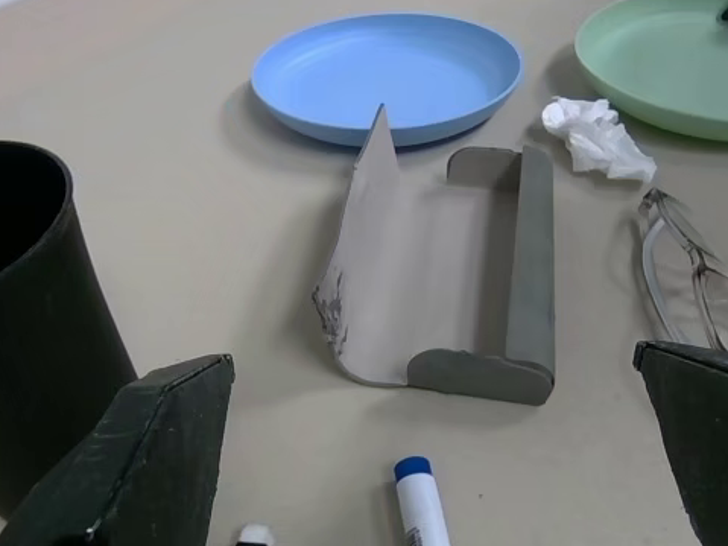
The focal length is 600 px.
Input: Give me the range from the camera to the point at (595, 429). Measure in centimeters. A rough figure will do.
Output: That's 23cm.
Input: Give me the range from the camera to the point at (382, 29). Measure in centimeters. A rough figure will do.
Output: That's 50cm.
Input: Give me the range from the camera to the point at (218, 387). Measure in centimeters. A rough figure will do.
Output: That's 10cm.
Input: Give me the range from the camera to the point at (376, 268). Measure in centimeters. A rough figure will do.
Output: That's 30cm.
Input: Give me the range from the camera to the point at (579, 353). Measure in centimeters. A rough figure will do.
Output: That's 26cm.
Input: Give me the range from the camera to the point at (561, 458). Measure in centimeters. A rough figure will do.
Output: That's 23cm.
